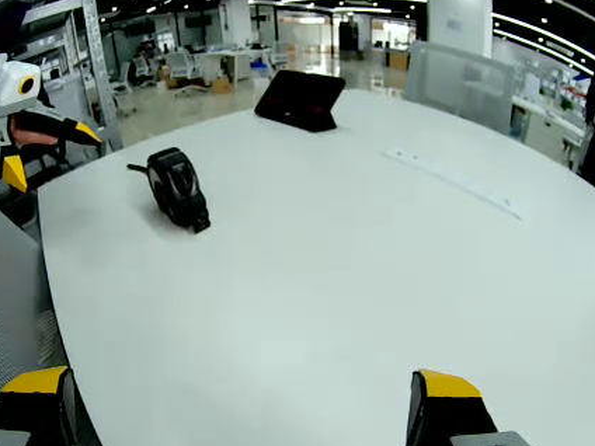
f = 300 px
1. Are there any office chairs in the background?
Yes, there are office chairs in the background.
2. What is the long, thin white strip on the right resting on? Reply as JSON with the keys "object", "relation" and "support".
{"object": "long white strip", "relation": "on", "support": "white table"}
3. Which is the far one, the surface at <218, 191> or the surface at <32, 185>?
the surface at <32, 185>
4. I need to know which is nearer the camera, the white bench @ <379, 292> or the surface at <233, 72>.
the white bench @ <379, 292>
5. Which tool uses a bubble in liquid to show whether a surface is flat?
A spirit level
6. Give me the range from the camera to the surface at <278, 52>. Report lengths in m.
around 4.84 m
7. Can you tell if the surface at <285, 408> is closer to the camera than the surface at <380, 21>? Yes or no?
yes
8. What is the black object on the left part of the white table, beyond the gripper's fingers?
It looks like a black tape measure.
